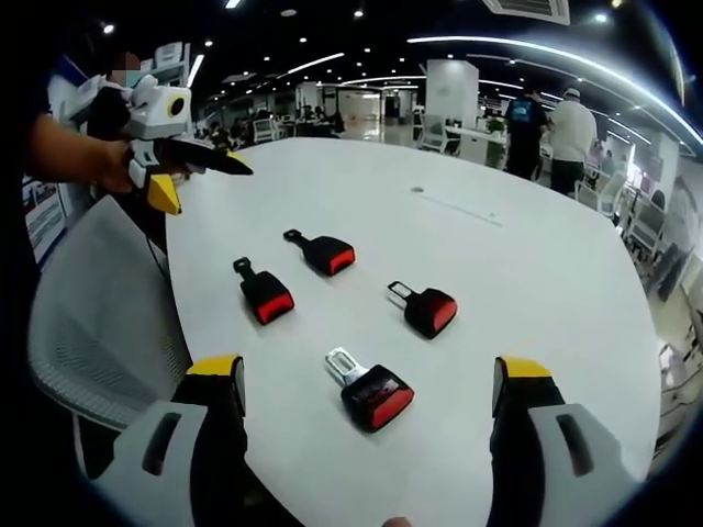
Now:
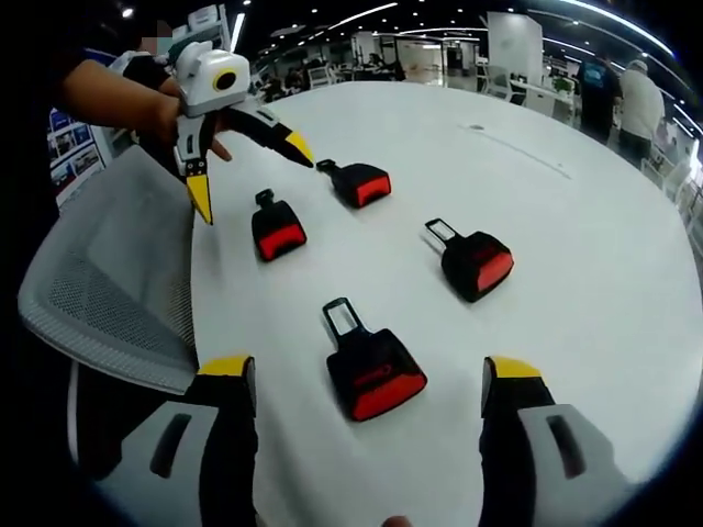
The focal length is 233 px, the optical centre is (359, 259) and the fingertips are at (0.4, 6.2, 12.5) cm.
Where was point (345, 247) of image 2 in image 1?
[327, 310]
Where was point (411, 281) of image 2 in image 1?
[384, 330]
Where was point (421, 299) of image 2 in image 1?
[393, 342]
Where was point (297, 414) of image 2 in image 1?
[322, 438]
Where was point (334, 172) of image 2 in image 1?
[304, 244]
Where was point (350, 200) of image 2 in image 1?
[323, 269]
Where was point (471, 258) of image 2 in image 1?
[427, 308]
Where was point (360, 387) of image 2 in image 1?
[372, 404]
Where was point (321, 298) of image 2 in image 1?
[318, 351]
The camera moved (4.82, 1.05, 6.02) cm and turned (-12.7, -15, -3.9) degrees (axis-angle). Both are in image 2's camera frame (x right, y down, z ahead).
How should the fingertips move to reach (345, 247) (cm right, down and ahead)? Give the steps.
Same point in image 1: (327, 310)
Lens distortion: small
Without the rotation = (327, 310) rotated by (12.7, 15, 3.9) degrees = (387, 257)
Parallax in x = 387 - 345 = 42 px
Pixels from centre = 387 - 359 = 28 px
Depth = (focal length · move right - pixels from centre · move ahead) / parallax = (233 · 4.82 - 28 · 6.02) / 42 = (1123.06 - 168.56) / 42 = 954.5 / 42 = 22.7 cm
Right of the camera = (x - centre x) · depth / focal length = (345 - 359) · 22.7 / 233 = -1.4 cm
Down from the camera = (y - centre y) · depth / focal length = (247 - 259) · 22.7 / 233 = -1.2 cm
Offset = (right, down, depth) - fingertips = (-1.4, -1.2, 22.7) - (0.4, 6.2, 12.5) = (-1.8, -7.4, 10.2) cm
Would closing now pinch that exact spot? no
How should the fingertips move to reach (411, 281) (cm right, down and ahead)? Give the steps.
Same point in image 1: (384, 330)
Lens distortion: small
Without the rotation = (384, 330) rotated by (12.7, 15, 3.9) degrees = (443, 282)
Parallax in x = 443 - 411 = 32 px
Pixels from centre = 443 - 359 = 84 px
Depth = (focal length · move right - pixels from centre · move ahead) / parallax = (233 · 4.82 - 84 · 6.02) / 32 = (1123.06 - 505.68) / 32 = 617.38 / 32 = 19.3 cm
Right of the camera = (x - centre x) · depth / focal length = (411 - 359) · 19.3 / 233 = 4.3 cm
Down from the camera = (y - centre y) · depth / focal length = (281 - 259) · 19.3 / 233 = 1.8 cm
Offset = (right, down, depth) - fingertips = (4.3, 1.8, 19.3) - (0.4, 6.2, 12.5) = (3.9, -4.4, 6.8) cm
Would closing now pinch that exact spot? no
